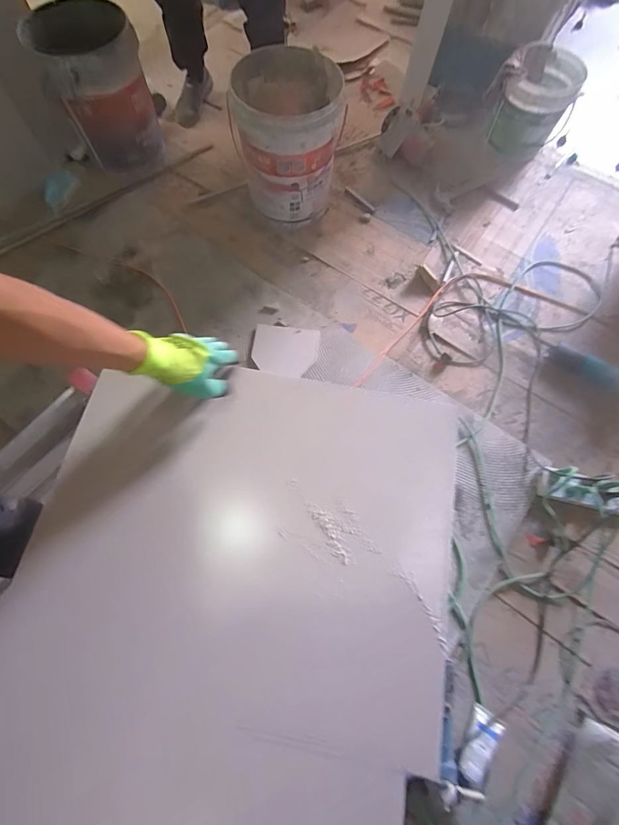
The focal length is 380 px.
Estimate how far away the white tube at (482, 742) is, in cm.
76.1
